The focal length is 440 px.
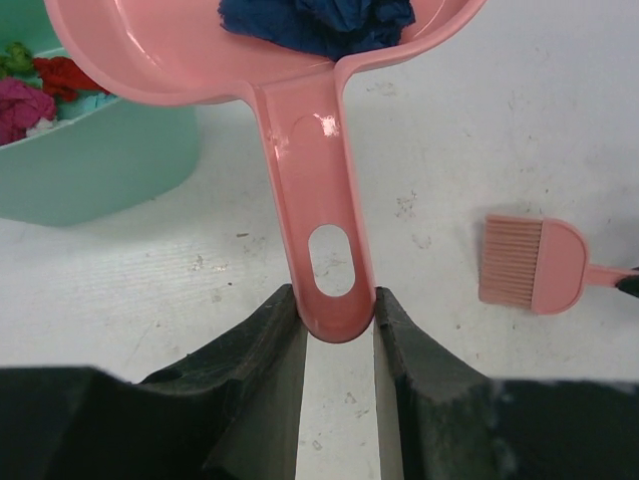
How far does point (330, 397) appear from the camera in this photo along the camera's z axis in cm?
47.4

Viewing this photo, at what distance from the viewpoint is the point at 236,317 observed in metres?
0.466

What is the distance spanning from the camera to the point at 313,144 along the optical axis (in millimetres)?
126

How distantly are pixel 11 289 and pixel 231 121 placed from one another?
27.1cm

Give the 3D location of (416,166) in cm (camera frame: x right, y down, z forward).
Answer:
(11.9, -9.0, 52.3)

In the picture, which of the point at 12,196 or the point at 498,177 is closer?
the point at 12,196

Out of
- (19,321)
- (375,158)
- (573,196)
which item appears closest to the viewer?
(19,321)

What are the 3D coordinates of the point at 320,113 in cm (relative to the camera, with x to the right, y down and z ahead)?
(0.1, -3.6, 12.4)

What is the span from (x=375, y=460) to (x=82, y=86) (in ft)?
1.617

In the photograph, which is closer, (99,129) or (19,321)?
(99,129)

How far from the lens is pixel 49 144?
0.220 metres

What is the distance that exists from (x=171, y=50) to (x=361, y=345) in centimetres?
38.9

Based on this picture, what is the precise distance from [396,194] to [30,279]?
38.9 cm

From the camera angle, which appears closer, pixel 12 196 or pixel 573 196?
pixel 12 196

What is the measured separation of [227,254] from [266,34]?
1.108 ft

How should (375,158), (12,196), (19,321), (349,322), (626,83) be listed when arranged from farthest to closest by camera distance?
(626,83) → (375,158) → (19,321) → (12,196) → (349,322)

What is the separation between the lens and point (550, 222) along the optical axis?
0.455 meters

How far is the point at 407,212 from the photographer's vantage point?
514 mm

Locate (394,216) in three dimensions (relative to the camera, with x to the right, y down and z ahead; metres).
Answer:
(0.090, -0.028, 0.511)

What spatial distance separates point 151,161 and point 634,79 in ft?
2.197

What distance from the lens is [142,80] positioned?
0.148 meters

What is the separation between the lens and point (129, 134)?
258 millimetres

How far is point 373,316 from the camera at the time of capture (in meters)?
0.129
